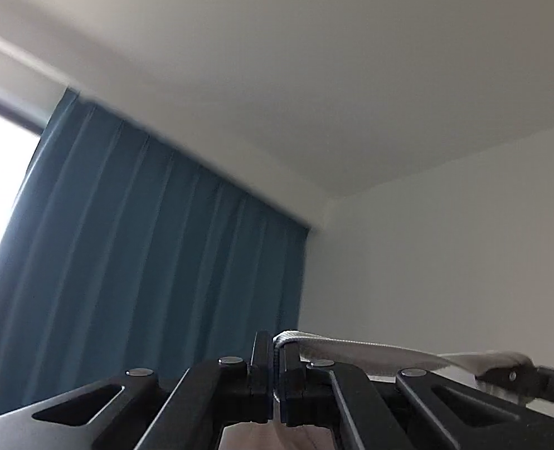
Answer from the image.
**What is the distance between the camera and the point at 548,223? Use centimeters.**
150.9 centimeters

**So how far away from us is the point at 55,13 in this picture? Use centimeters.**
146.0 centimeters

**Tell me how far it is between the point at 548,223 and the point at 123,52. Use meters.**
1.993 meters

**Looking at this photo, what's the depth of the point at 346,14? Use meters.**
1.407 meters

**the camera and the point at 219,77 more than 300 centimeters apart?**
No

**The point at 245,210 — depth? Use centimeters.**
229.8 centimeters

